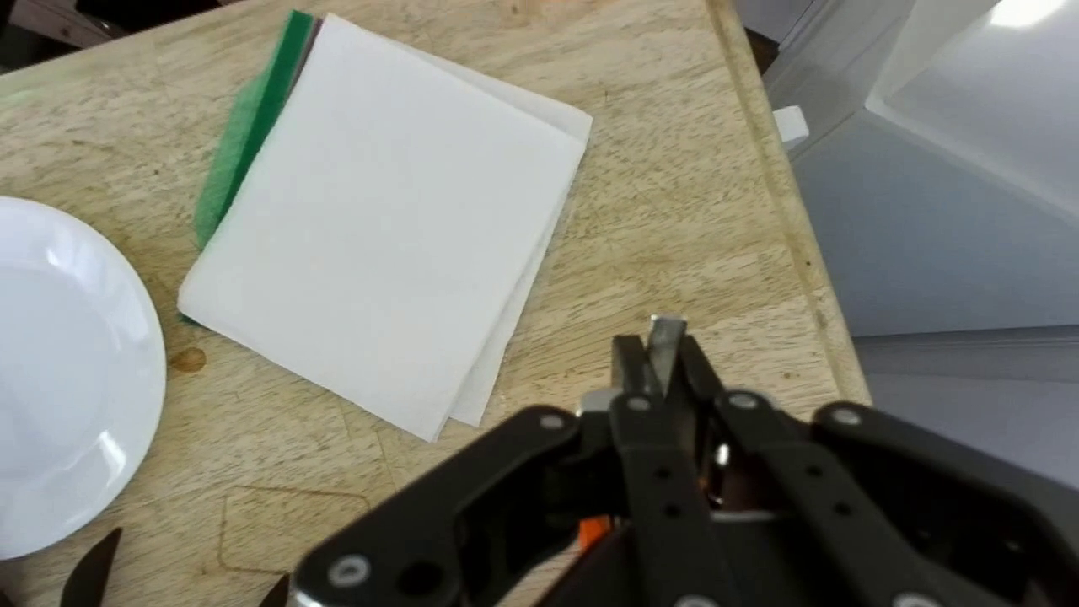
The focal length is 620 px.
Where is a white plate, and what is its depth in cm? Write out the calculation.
Position in the image: (67, 362)
Opposite edges: (83, 222), (83, 526)
Apparent size = 526 - 222 = 304 px
Actual size ≈ 14.2 cm
Distance = focal length × actual size / apparent size = 620 × 14.2 / 304 = 29.0 cm
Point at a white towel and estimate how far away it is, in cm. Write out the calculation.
Position in the image: (381, 228)
Opposite edges: (316, 383), (468, 69)
Apparent size = √((468 - 316)² + (383 - 69)²) = 349 px
Actual size ≈ 17.3 cm
Distance = focal length × actual size / apparent size = 620 × 17.3 / 349 = 30.7 cm
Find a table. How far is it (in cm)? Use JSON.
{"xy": [700, 228], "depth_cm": 30.8}
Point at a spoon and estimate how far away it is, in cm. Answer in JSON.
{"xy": [666, 341], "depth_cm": 16.0}
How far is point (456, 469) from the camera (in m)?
0.11
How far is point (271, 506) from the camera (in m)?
0.30
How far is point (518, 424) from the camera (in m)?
0.12
